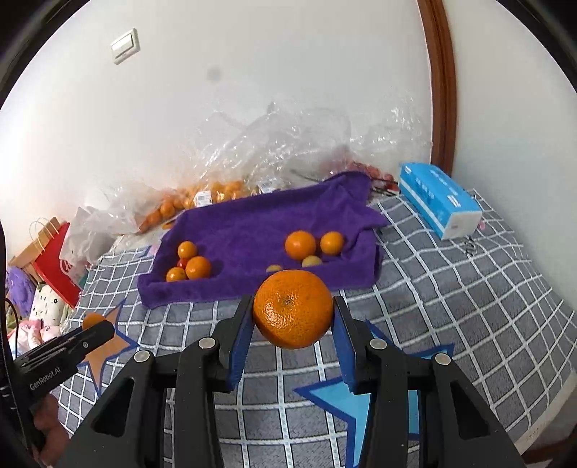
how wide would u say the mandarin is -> ~0.040 m
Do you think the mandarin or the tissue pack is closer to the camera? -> The mandarin
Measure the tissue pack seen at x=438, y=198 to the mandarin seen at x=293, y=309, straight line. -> ~0.301 m
